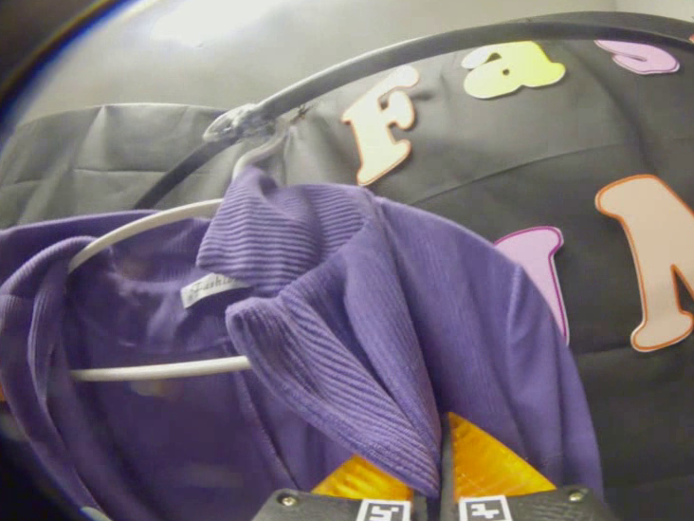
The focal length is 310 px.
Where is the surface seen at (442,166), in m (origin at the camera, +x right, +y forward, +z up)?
(0.178, 0.559, 0.216)

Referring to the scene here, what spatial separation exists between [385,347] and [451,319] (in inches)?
2.22

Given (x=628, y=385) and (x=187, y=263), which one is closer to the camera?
(x=187, y=263)

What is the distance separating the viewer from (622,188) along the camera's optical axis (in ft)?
0.991

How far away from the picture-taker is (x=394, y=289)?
146 millimetres

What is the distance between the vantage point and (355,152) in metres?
0.737

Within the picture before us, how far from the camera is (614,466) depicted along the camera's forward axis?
23.1 cm

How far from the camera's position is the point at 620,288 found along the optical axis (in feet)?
0.997

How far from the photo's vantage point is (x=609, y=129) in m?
0.333

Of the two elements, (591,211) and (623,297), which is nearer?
(623,297)

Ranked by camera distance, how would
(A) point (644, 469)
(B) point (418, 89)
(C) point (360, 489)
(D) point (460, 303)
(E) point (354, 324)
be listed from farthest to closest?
1. (B) point (418, 89)
2. (A) point (644, 469)
3. (D) point (460, 303)
4. (E) point (354, 324)
5. (C) point (360, 489)

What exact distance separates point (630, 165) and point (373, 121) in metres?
0.595

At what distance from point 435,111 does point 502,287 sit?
1.969 feet

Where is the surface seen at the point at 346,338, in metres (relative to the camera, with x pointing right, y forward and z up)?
(-0.001, 0.135, -0.040)

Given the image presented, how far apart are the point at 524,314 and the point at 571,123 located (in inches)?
18.95

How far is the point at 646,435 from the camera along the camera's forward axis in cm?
21.5

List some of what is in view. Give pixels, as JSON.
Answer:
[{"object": "white hanger", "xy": [142, 226]}, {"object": "rail", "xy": [426, 46]}]

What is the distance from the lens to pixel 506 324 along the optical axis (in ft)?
0.535
